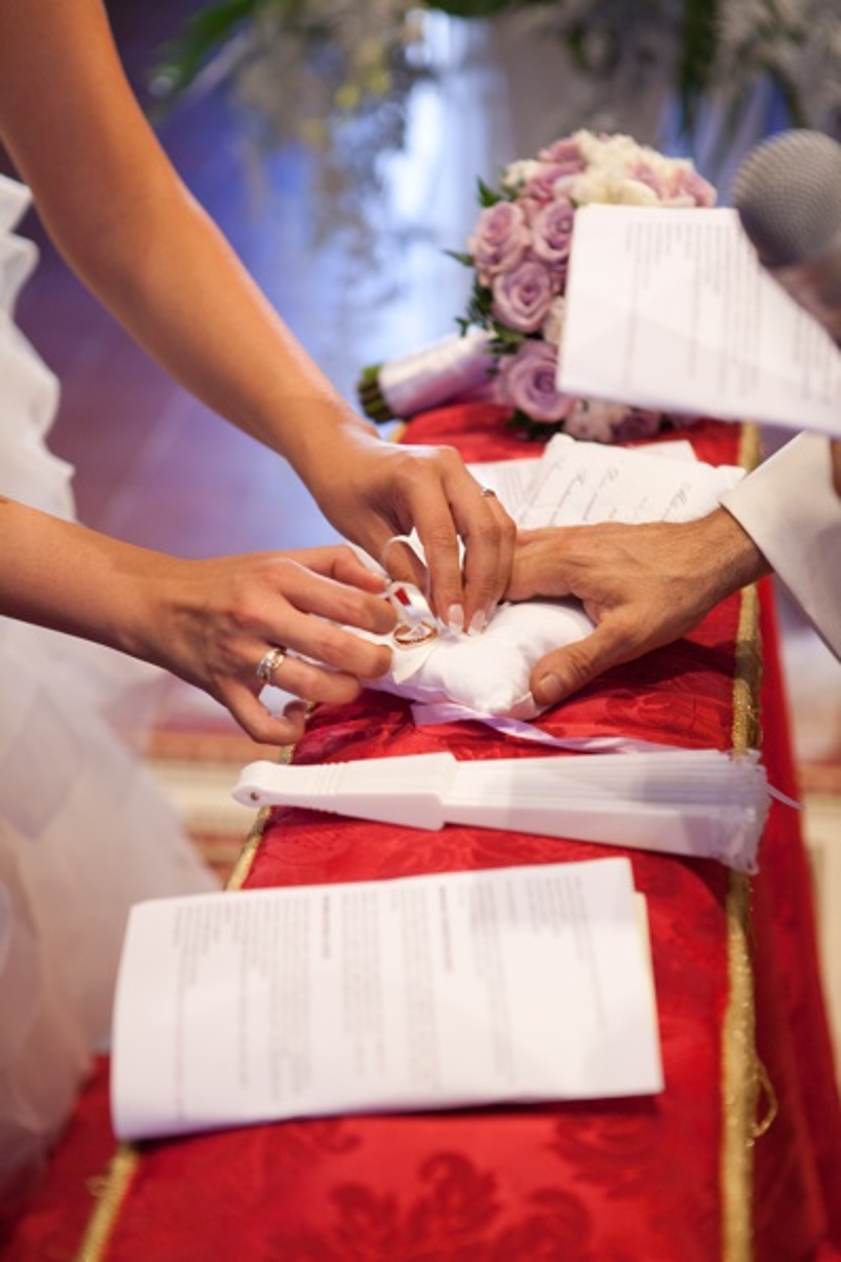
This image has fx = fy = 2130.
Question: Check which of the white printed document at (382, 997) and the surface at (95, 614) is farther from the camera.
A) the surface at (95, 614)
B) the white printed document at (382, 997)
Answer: A)

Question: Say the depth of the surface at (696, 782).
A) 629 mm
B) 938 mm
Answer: B)

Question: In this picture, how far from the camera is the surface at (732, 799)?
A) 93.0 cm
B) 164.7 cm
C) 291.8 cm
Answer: A)

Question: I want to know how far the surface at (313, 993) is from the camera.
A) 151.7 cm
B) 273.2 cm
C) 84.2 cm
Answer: C)

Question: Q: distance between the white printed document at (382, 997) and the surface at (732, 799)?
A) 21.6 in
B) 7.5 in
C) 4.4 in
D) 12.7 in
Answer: B)

